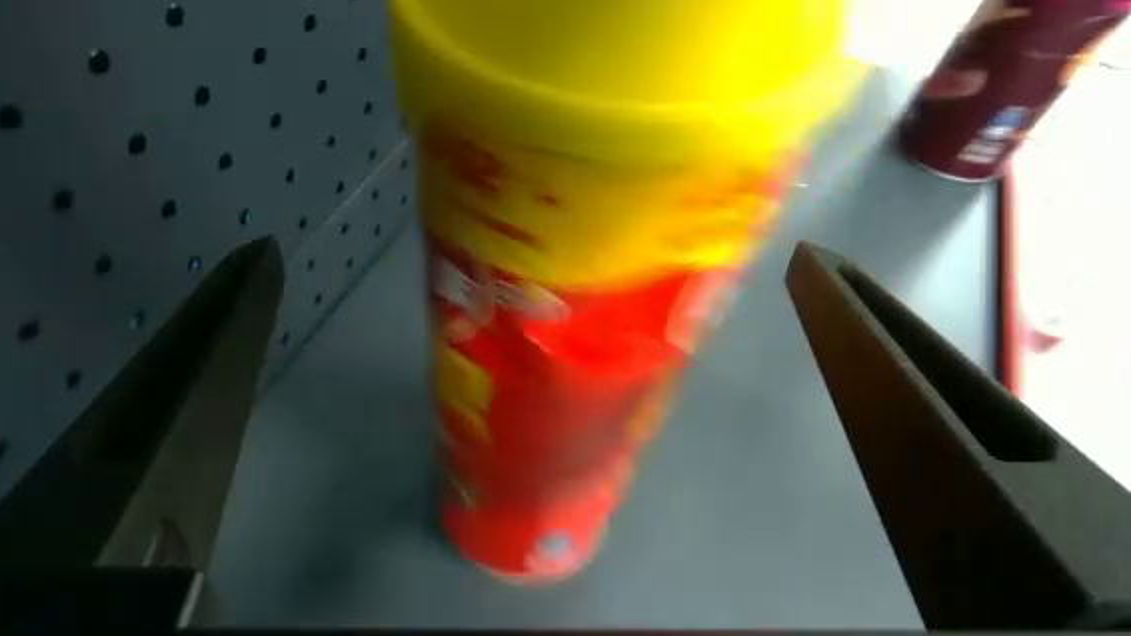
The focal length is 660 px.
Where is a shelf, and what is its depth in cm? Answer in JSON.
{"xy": [732, 481], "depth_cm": 26.0}
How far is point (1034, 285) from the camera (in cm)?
33.3
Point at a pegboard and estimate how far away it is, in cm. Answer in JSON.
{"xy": [30, 121], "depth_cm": 15.3}
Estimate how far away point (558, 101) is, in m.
0.083
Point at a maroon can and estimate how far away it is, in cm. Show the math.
Pixel: (1010, 59)
Edges: (977, 10), (1070, 76)
Apparent size = √((1070 − 977)² + (76 − 10)²) = 114 px
Real size ≈ 5.5 cm
Distance from the camera = focal length × real size ÷ apparent size = 660 × 5.5 ÷ 114 = 31.8 cm
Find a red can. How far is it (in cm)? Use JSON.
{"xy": [594, 321], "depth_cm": 11.8}
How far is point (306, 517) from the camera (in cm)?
24.9
